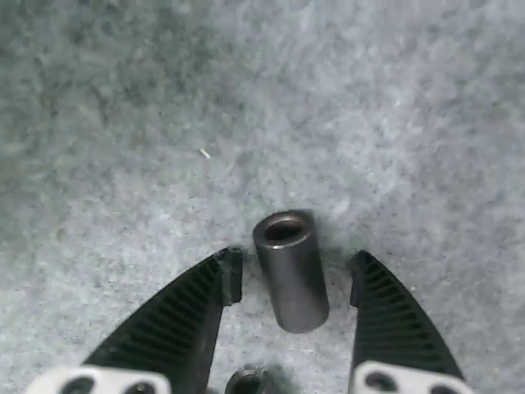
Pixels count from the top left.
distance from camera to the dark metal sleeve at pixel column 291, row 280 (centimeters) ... 10.6
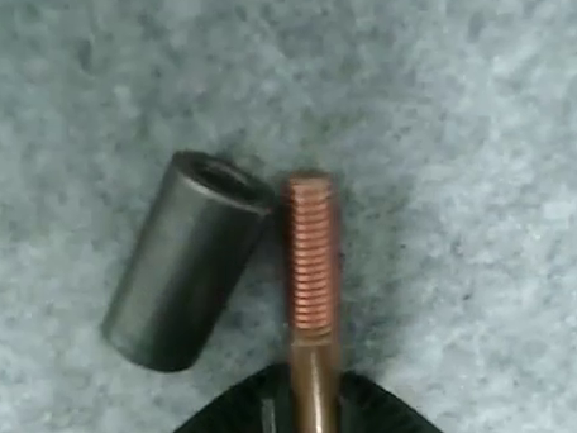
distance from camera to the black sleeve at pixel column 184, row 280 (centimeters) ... 11.1
